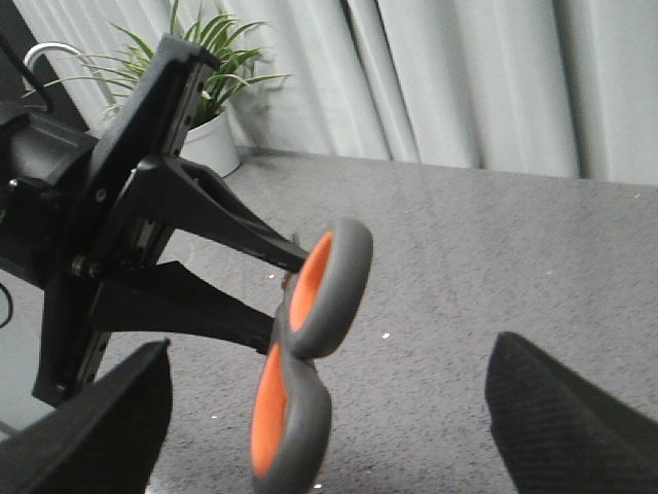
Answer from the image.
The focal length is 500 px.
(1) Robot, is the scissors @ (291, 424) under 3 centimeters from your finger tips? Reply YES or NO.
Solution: YES.
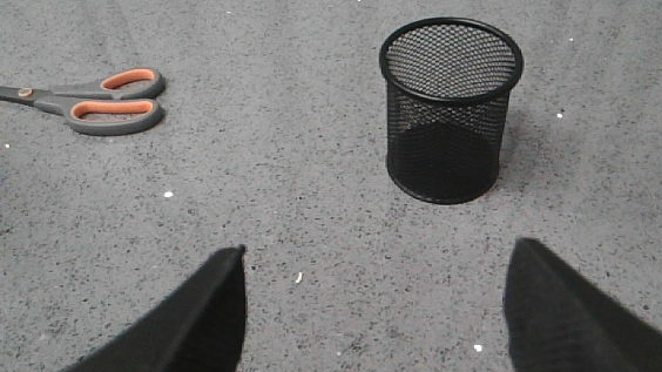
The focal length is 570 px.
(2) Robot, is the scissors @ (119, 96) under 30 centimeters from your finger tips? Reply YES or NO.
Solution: NO.
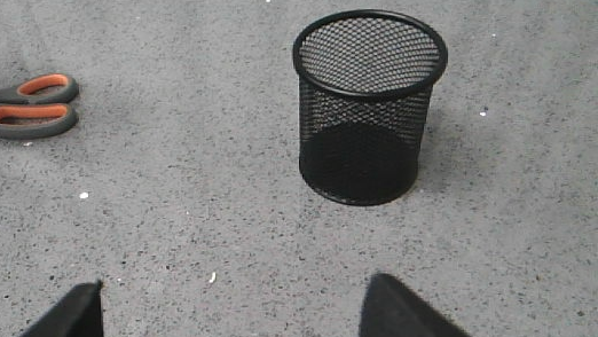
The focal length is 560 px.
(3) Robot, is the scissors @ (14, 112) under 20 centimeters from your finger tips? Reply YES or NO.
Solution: NO.
